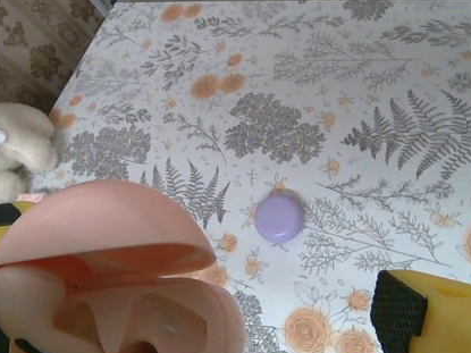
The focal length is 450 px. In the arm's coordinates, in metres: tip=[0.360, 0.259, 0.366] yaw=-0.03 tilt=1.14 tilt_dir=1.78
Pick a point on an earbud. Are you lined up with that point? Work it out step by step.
Earbud: pixel (23, 294)
Going straight down, the gripper lands at: (184, 293)
Gap right in the picture ≈ -0.021 m
Gap up in the picture ≈ -0.004 m
Picture right, in the arm's axes = (cos(yaw), sin(yaw)) = (cos(-0.03), sin(-0.03)) = (1.000, -0.030)
Picture up, in the arm's axes = (-sin(yaw), cos(yaw)) = (0.030, 1.000)
Move = gap right × picture right + gap up × picture up = -0.021 × (1.000, -0.030) + (-0.004) × (0.030, 1.000) = (-0.021, -0.003) m
Goal = tip + move = (0.360, 0.259) + (-0.021, -0.003) = (0.339, 0.256) m
Length of the move = √((-0.021)² + (-0.003)²) = 0.021 m
Lined up (within 0.02 m)? 0.021 ≥ 0.02, so no
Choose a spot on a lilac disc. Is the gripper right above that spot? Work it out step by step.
Lilac disc: pixel (280, 215)
Going straight down, the gripper lands at: (184, 293)
Gap right in the picture ≈ -0.056 m (measured parallel to the ground, though from here the point appears right of the landing spot)
Gap up in the picture ≈ 0.163 m
Picture right, in the arm's axes = (cos(yaw), sin(yaw)) = (cos(-0.03), sin(-0.03)) = (1.000, -0.030)
Picture up, in the arm's axes = (-sin(yaw), cos(yaw)) = (0.030, 1.000)
Move = gap right × picture right + gap up × picture up = -0.056 × (1.000, -0.030) + 0.163 × (0.030, 1.000) = (-0.051, 0.165) m
Goal = tip + move = (0.360, 0.259) + (-0.051, 0.165) = (0.309, 0.424) m
Length of the move = √((-0.051)² + 0.165²) = 0.173 m
Lined up (within 0.02 m)? 0.173 ≥ 0.02, so no
